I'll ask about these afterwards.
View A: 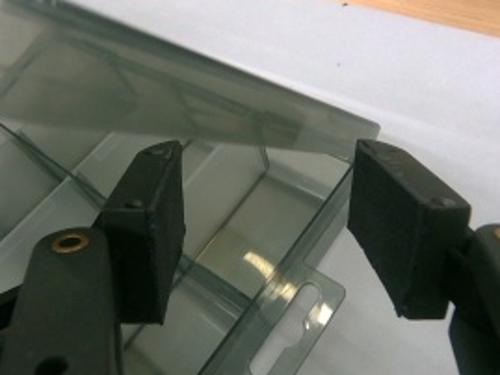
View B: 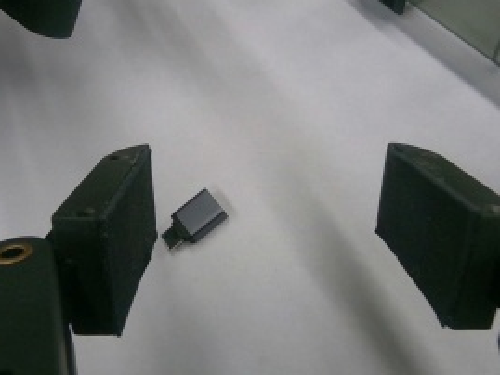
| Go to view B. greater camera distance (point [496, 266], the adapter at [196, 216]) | The adapter at [196, 216]. |
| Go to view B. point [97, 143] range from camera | 8in. |
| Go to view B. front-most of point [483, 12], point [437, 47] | Point [483, 12]. |
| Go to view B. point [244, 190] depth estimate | 6in. |
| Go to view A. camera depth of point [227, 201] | 7in. |
